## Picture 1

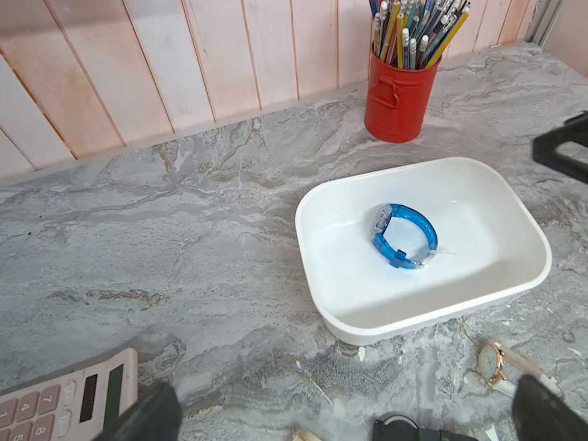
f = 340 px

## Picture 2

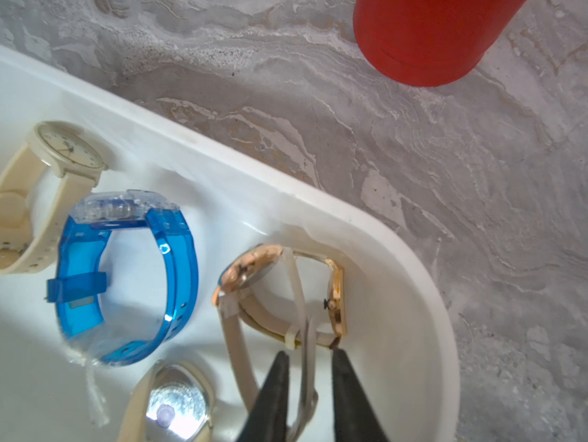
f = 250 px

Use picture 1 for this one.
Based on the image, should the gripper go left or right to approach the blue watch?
Right.
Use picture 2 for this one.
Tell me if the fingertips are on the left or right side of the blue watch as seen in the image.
Right.
